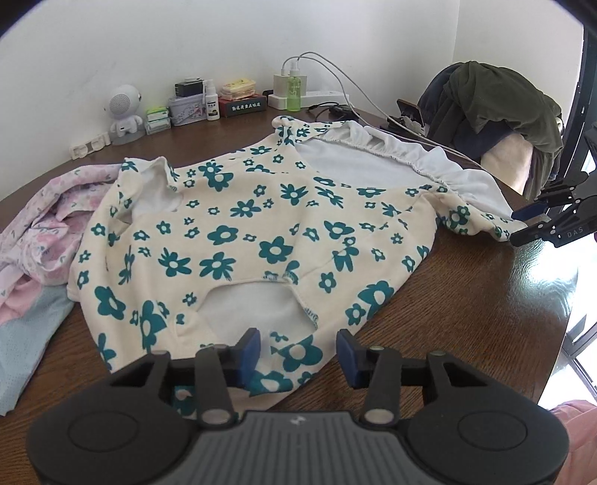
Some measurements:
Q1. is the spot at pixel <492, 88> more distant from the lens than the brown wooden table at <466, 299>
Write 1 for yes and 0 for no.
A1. 1

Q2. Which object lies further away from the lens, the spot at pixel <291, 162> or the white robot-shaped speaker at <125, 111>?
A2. white robot-shaped speaker at <125, 111>

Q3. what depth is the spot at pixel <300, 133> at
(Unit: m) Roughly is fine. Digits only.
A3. 0.41

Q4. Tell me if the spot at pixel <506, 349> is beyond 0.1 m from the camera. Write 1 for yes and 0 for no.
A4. 1

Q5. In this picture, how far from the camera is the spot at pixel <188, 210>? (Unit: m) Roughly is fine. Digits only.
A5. 0.26

